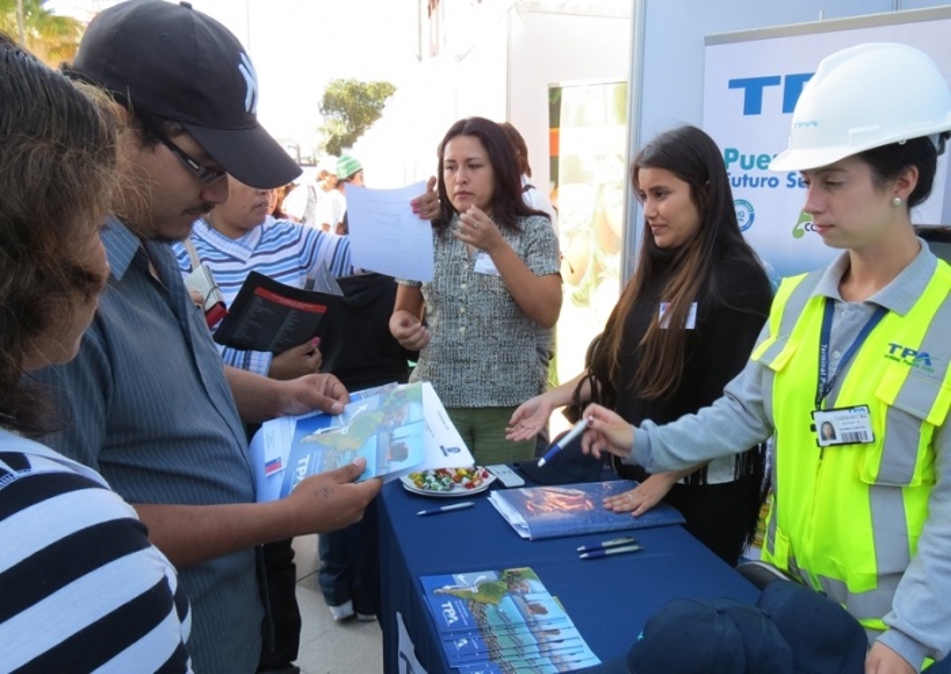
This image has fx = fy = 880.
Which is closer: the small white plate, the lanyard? The lanyard
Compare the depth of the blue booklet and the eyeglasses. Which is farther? The blue booklet
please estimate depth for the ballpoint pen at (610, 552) 4.5 ft
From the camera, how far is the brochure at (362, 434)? 4.4 ft
